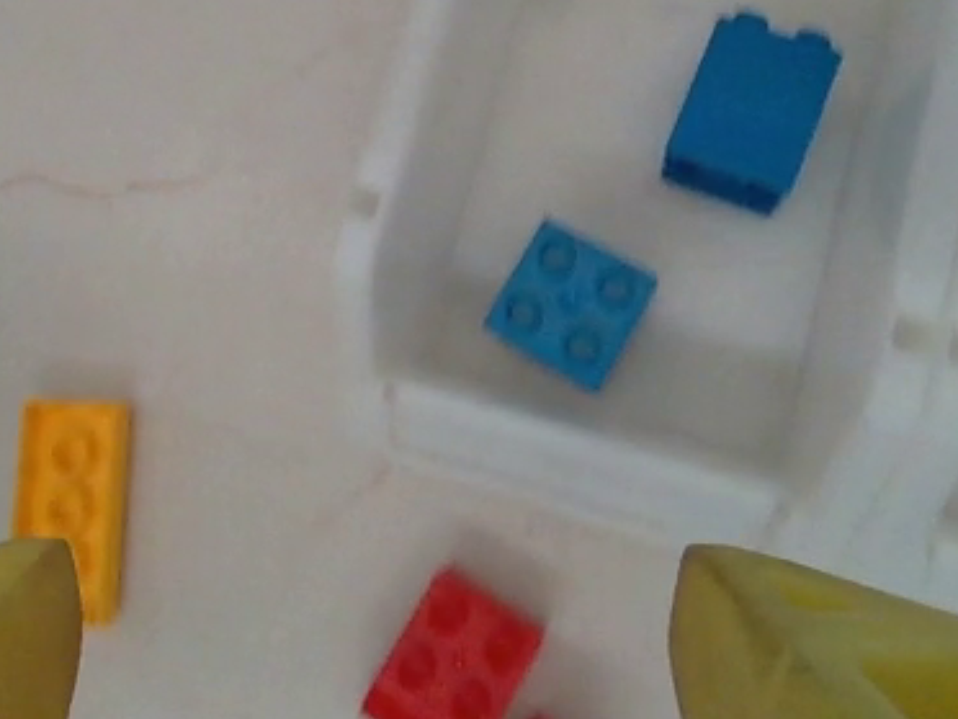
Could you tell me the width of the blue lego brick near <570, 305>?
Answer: 1.2 inches.
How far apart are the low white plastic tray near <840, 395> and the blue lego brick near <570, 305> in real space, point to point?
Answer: 2.5 inches.
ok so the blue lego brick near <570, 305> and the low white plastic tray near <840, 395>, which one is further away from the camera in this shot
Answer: The blue lego brick.
